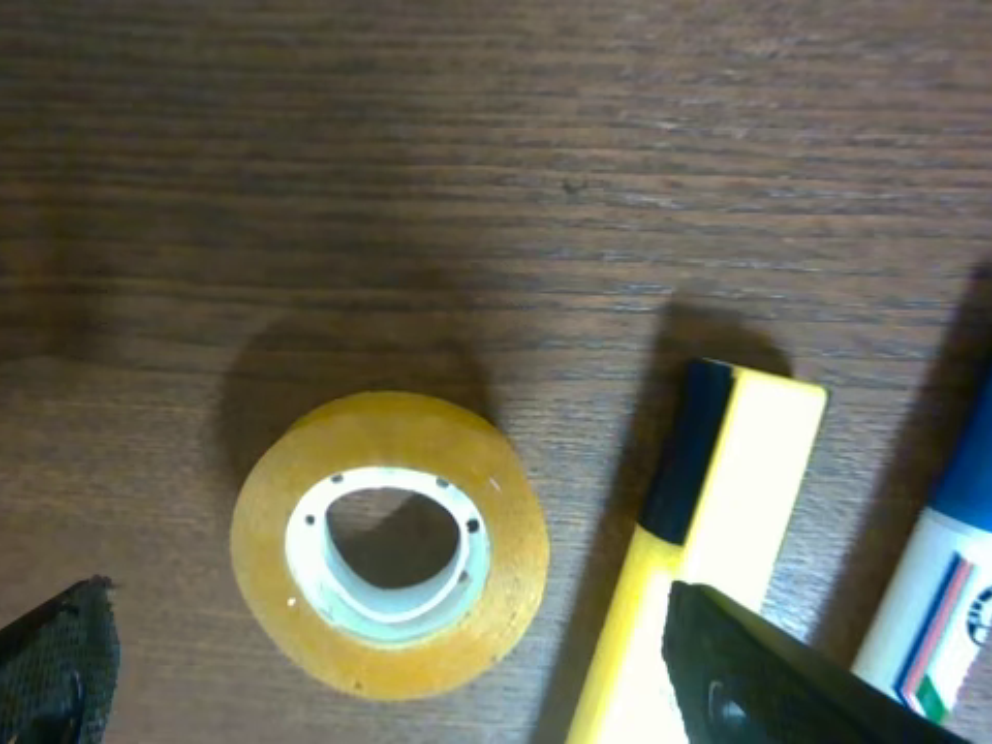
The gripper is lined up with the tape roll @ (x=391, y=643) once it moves 0.1 centimetres left and 2.6 centimetres down.
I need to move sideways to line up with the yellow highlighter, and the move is 5.6 centimetres right.
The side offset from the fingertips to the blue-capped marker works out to 10.3 centimetres right.
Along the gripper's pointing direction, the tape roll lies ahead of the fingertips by 1.9 centimetres.
